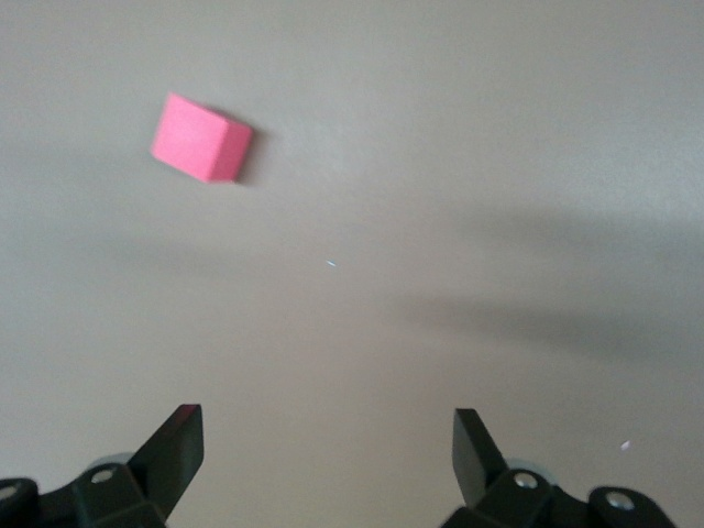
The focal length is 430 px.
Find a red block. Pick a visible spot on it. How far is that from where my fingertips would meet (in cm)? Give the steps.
Where the fingertips would meet: at (328, 429), depth ≈ 16.4 cm
Red block: at (201, 139), depth ≈ 38.6 cm
Ahead = object depth - fingertip depth = 38.6 - 16.4 = 22.2 cm
Right of the fingertips ≈ -12.9 cm
Down from the fingertips ≈ -18.0 cm
Straight-line distance = sqrt(ahead^2 + right^2 + down^2) = sqrt(22.2^2 + (-12.9)^2 + (-18.0)^2) = 31.4 cm
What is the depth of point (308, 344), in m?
0.47
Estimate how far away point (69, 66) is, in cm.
44.9
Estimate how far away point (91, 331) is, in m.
0.51
